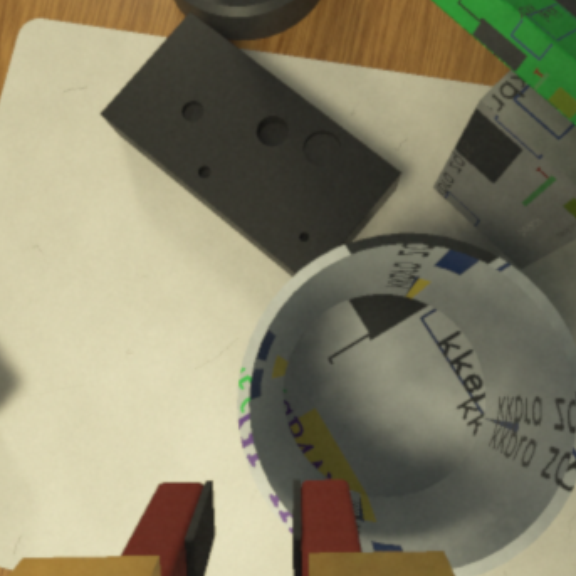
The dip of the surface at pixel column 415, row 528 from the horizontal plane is 88 deg.
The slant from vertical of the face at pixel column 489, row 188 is 0 deg.
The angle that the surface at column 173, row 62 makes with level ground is 0 deg.
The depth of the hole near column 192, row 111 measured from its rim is 0.3cm.
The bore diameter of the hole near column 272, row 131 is 1.5cm.
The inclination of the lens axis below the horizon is 79 deg.
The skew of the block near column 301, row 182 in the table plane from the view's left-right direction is 40 deg.
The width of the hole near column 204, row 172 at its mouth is 0.6cm.
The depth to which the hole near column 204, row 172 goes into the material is 0.5cm.
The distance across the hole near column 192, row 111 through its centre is 1.1cm.
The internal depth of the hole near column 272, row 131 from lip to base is 0.7cm.
